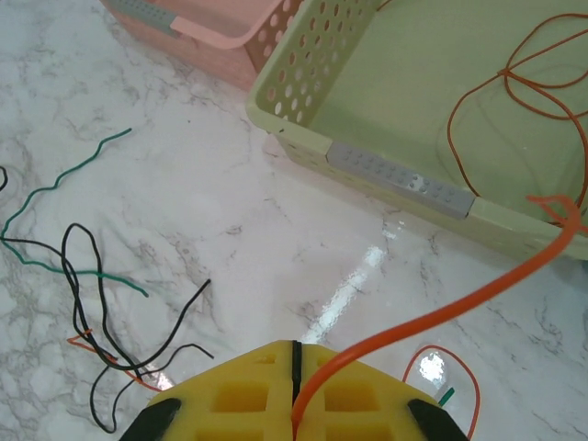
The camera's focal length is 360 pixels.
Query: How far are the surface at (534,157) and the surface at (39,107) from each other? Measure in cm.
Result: 46.6 centimeters.
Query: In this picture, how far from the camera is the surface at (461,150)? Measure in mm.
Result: 267 millimeters.
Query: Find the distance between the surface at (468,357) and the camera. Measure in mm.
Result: 231 millimeters.
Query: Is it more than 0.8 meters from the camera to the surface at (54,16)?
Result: No.
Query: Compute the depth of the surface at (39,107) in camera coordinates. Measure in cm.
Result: 38.3 centimeters.
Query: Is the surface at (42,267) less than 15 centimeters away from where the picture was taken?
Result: No.
